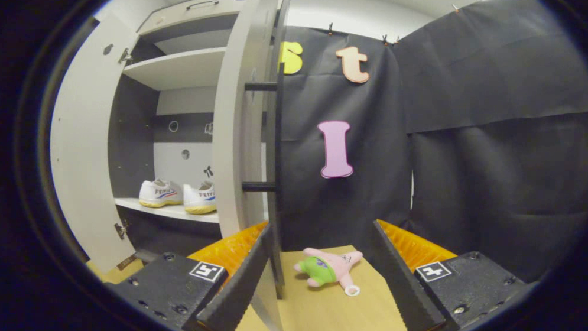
From the viewpoint of this photo, the shoes located at <176, 194> are 50.3 centimeters away.
Between pixel <395, 85> and pixel <465, 171>, the object deeper in the scene is pixel <395, 85>.
A straight line from pixel <434, 174> to the shoes located at <176, 194> would be 107.5 centimeters long.
The distance of pixel <298, 126> from pixel <465, 171> is about 83.3 centimeters.
The camera sees pixel <298, 126> at a depth of 90.9 centimeters.
The distance of pixel <226, 215> from pixel <395, 85> is about 115.1 centimeters.
Pixel <408, 182> is at a depth of 90.1 centimeters.
The depth at pixel <434, 174> is 74.4 centimeters.
